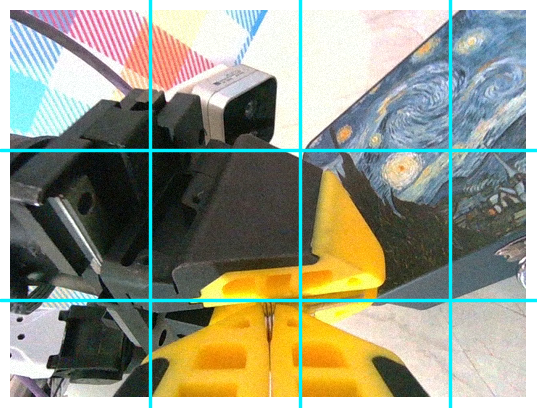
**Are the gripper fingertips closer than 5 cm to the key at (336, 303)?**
yes

